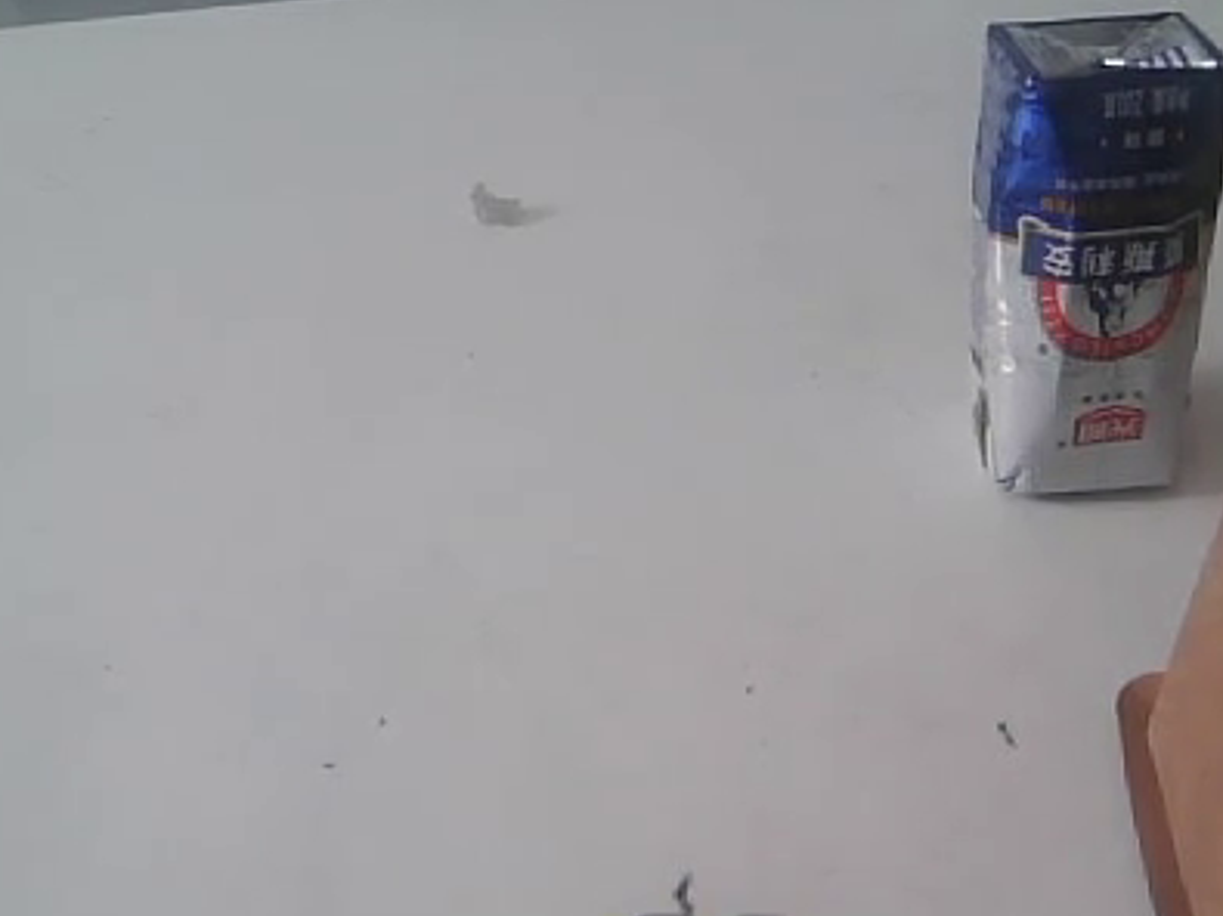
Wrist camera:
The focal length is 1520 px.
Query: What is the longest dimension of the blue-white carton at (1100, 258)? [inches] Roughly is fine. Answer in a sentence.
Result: Tip to tip, the blue-white carton at (1100, 258) measures about 4 in.
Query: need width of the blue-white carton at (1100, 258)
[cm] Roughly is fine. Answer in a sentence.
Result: The width across the blue-white carton at (1100, 258) works out to 5 cm.
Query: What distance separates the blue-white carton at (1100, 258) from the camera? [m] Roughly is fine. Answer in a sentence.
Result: The depth of the blue-white carton at (1100, 258) is 0.32 m.
